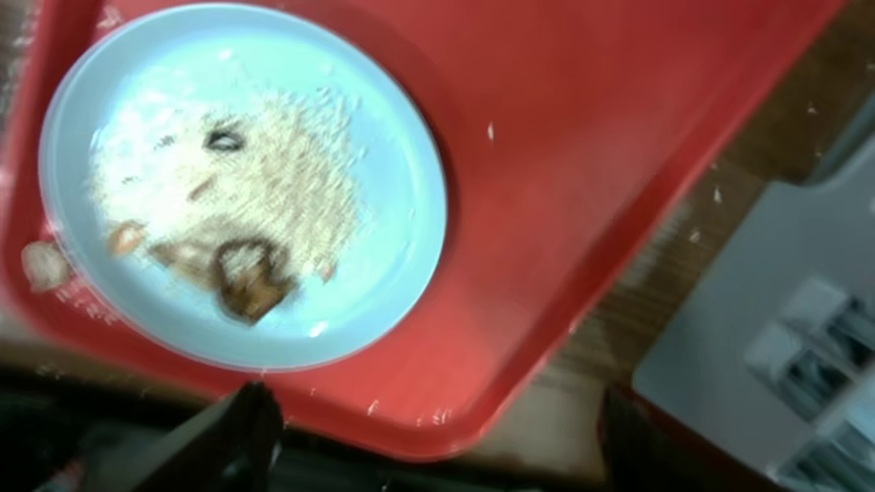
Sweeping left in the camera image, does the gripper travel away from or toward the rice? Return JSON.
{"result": "toward"}
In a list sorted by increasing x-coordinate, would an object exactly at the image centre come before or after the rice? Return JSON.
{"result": "after"}
